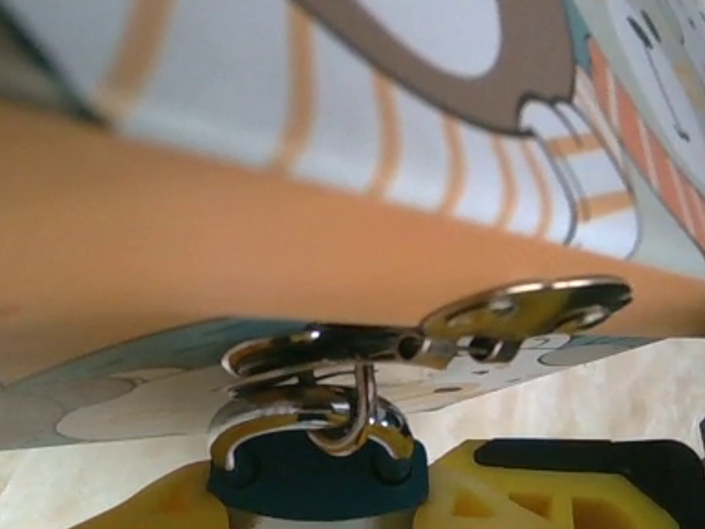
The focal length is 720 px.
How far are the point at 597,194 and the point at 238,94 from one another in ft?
0.124

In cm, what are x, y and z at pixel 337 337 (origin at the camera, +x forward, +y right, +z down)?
(7.4, -0.2, 0.7)

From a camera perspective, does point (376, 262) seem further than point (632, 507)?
No

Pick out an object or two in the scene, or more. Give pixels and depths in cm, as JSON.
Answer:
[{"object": "padlock", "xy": [319, 478], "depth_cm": 8.2}]

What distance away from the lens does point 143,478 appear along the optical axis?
149 millimetres

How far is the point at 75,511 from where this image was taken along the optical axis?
0.137m

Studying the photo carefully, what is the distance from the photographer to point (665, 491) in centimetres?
12.4

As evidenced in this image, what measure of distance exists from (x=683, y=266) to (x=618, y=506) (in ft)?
0.213

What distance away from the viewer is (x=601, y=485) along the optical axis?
127mm

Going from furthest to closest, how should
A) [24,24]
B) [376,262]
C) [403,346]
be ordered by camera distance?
[403,346]
[376,262]
[24,24]

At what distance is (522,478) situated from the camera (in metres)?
0.132

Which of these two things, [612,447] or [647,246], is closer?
[647,246]

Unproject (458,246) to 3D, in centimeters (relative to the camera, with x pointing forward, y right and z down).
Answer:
(5.5, 0.8, -0.1)

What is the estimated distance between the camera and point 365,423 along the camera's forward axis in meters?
0.079

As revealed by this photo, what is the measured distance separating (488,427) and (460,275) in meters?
0.200

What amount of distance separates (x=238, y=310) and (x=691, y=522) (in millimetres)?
95

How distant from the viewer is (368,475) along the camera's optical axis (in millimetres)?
84

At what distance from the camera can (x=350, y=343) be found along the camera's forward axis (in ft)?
0.246
